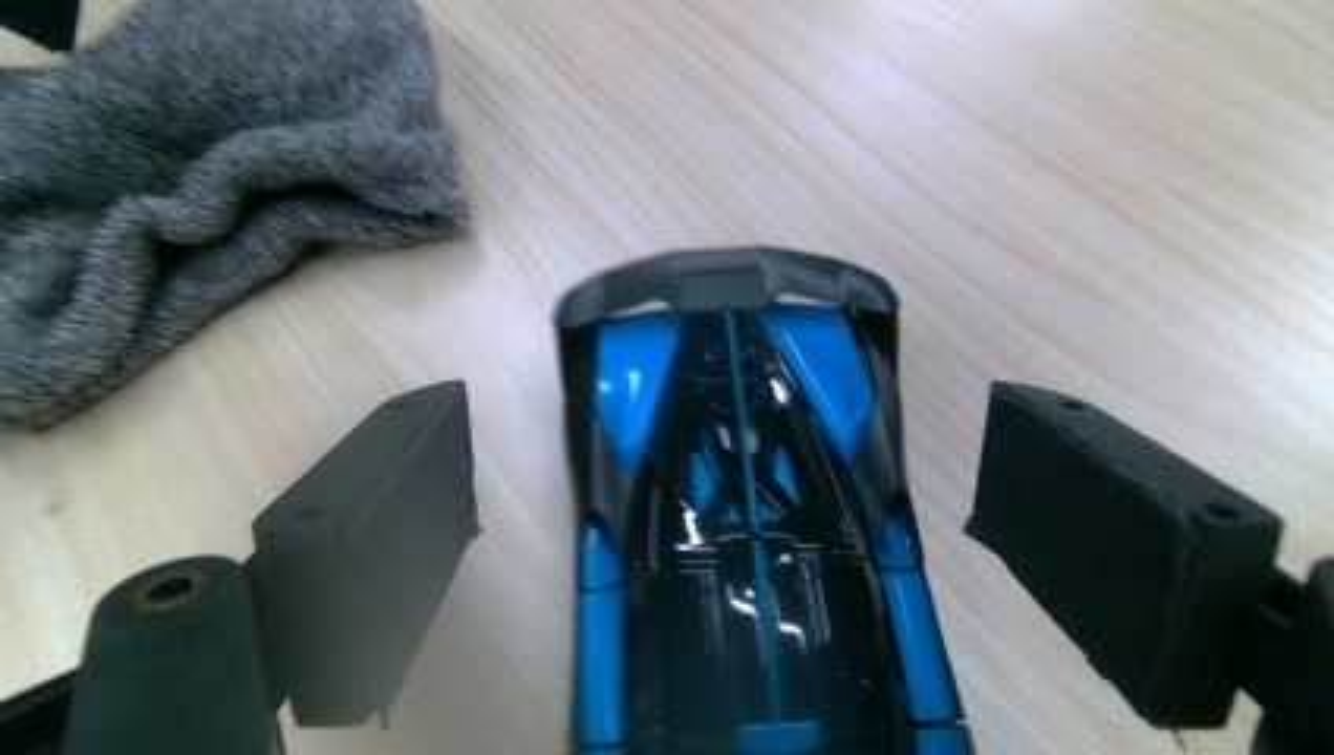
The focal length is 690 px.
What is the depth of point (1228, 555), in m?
0.06
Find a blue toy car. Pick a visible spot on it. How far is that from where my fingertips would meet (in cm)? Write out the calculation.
Where the fingertips would meet: at (719, 416), depth ≈ 11.2 cm
Blue toy car: at (740, 520), depth ≈ 11.7 cm
Ahead = object depth − fingertip depth = 11.7 − 11.2 = 0.5 cm
Right of the fingertips ≈ 0.4 cm
Down from the fingertips ≈ 1.8 cm
Total distance = √(ahead² + right² + down²) = √(0.5² + 0.4² + 1.8²) = 1.9 cm
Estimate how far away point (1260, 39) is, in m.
0.22
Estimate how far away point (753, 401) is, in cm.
12.7
